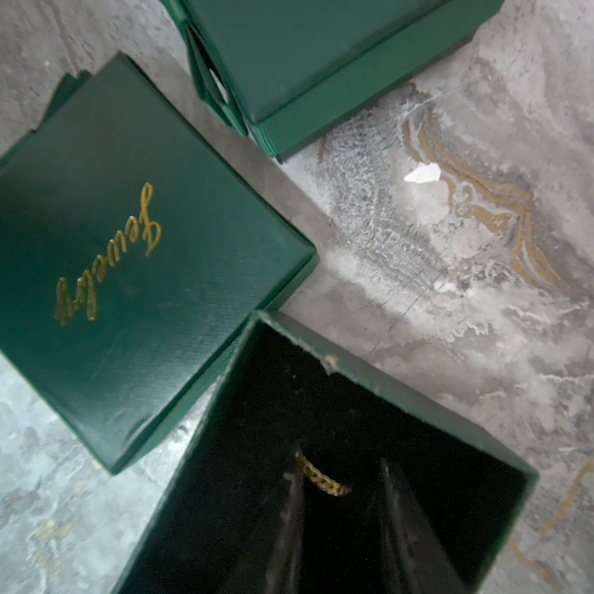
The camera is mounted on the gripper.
With the least rotation, the arm should get the lid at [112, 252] off the edge of the image. Should the camera yaw left or right? right
Would someone who claims the lid lies left of the image centre be mistaken? no
